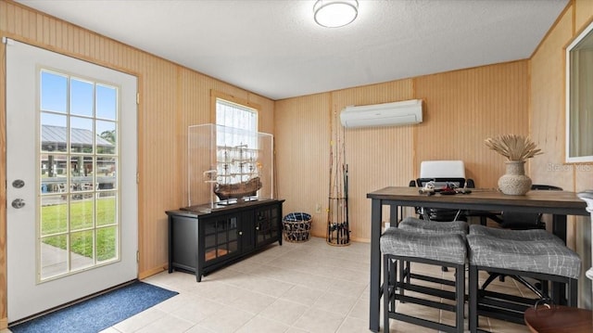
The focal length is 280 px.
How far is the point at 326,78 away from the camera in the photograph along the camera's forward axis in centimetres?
384

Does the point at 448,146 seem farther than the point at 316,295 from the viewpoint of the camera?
Yes

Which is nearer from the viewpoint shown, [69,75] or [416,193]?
[416,193]

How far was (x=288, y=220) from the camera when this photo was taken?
14.4 feet

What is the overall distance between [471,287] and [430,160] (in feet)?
7.89

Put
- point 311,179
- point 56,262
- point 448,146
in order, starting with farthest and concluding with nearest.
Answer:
point 311,179 > point 448,146 > point 56,262

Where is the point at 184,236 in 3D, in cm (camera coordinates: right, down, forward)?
(-119, 74, 295)

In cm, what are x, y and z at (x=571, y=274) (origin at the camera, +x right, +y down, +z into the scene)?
(140, 55, 141)

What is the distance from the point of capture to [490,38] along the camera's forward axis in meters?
2.69

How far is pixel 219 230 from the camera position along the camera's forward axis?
122 inches

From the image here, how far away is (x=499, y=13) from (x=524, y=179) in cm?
145

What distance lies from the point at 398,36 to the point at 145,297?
3.33 m

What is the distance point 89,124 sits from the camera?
249 centimetres

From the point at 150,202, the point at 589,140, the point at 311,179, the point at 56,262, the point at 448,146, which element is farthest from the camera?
the point at 311,179

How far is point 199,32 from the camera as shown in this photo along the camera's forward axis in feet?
8.28

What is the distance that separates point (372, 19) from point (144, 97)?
2.38 meters

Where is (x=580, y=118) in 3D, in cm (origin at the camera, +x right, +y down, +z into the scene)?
(207, -35, 202)

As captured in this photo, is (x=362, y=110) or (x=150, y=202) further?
(x=362, y=110)

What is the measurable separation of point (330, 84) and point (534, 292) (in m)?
3.28

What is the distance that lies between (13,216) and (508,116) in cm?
493

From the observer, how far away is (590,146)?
1.87 m

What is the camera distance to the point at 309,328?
1.97m

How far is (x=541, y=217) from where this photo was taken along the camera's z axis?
2701mm
